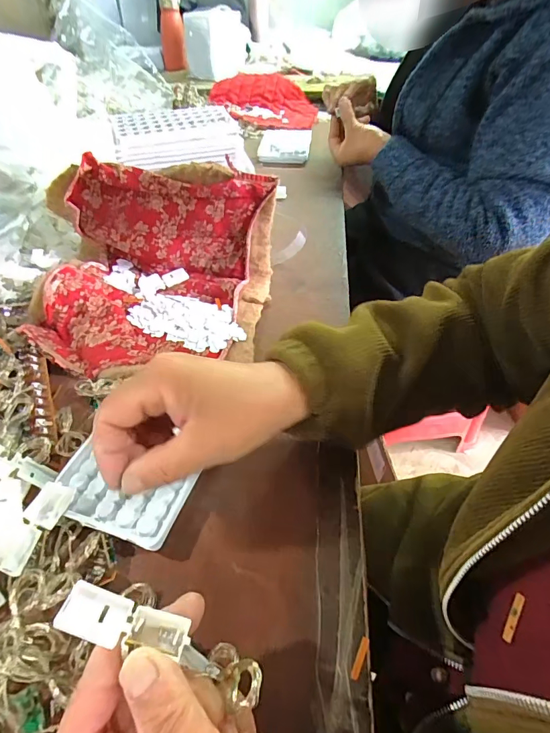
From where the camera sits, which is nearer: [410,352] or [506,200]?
[410,352]

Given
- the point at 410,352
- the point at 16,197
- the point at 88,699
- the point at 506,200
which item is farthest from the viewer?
the point at 506,200

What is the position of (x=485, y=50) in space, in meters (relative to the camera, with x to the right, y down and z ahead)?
(0.270, -0.406, 0.519)

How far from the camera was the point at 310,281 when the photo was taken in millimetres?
493

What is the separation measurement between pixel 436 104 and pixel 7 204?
576mm

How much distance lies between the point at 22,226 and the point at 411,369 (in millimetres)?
445

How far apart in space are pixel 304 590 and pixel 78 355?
0.29 m

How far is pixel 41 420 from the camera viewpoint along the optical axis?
330mm

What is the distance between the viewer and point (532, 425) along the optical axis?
0.706 feet

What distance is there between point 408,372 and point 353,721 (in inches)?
7.85

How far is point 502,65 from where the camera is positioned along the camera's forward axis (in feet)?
1.67

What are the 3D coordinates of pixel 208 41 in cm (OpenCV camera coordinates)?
(-16.5, -81.4, 101.3)

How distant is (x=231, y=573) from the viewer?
10.25 inches

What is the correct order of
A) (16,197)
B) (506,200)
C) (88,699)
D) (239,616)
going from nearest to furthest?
(88,699)
(239,616)
(16,197)
(506,200)

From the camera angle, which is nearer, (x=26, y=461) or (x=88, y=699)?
(x=88, y=699)

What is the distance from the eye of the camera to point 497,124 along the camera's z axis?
0.53 m

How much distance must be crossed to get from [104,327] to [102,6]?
4.069 feet

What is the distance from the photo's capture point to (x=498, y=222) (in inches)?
21.62

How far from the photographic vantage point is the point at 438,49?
1.848 feet

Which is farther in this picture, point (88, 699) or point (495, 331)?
point (495, 331)

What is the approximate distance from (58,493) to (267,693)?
0.18 metres

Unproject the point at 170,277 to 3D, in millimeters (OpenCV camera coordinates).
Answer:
(-120, -103, 464)

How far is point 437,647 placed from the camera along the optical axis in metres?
0.29
